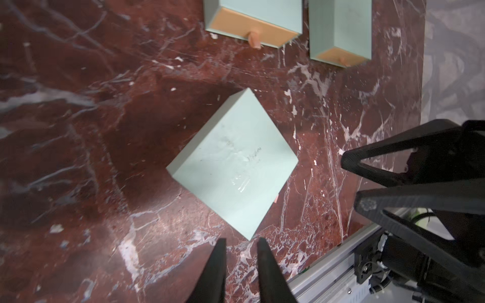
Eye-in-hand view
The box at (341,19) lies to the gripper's right.
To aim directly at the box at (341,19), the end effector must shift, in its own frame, up.
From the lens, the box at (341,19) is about 21.2 centimetres away.
